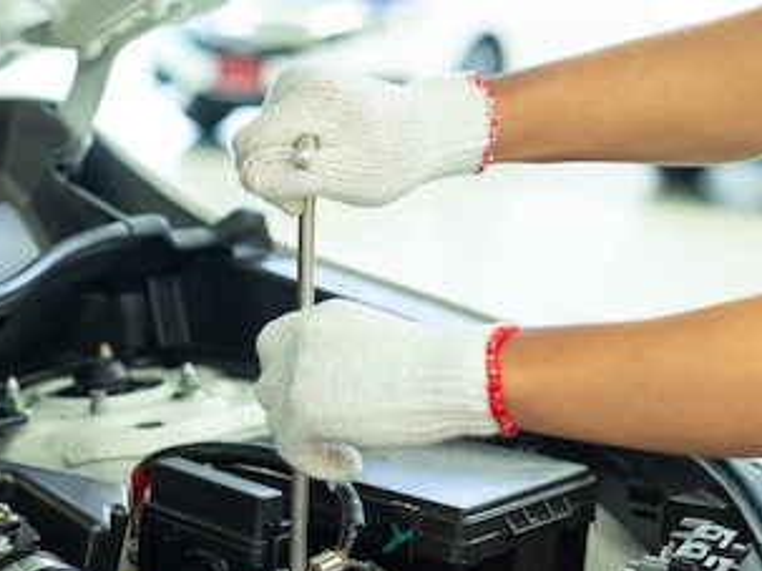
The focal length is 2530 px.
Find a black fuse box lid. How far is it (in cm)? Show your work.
Pixel: (471, 499)
Edge pixels: (363, 499), (594, 496)
Size in the image = sqrt((594 - 363)^2 + (499 - 496)^2) = 231 px
Actual size: about 11.8 cm
Depth = focal length * actual size / size in the image = 2530 * 11.8 / 231 = 129.2 cm
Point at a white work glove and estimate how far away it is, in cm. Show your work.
Pixel: (363, 137)
Edge pixels: (232, 152), (494, 121)
Size in the image = sqrt((494 - 232)^2 + (152 - 121)^2) = 264 px
Actual size: about 12.8 cm
Depth = focal length * actual size / size in the image = 2530 * 12.8 / 264 = 122.7 cm
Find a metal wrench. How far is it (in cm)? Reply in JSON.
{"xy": [300, 479], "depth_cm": 118.7}
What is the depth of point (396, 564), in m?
1.299
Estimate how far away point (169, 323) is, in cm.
162.2
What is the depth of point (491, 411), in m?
1.091
